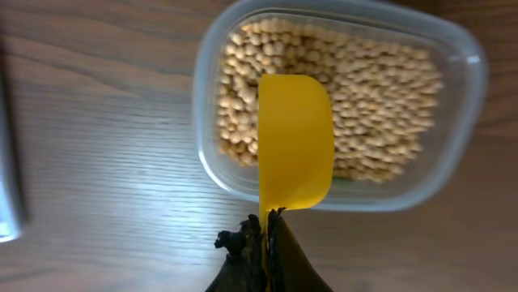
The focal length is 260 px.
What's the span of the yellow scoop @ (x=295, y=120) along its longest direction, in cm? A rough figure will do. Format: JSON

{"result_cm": 6}

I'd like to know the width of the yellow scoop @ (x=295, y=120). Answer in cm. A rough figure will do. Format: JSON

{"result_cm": 3}

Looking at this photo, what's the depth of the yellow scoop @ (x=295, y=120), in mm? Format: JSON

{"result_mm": 109}

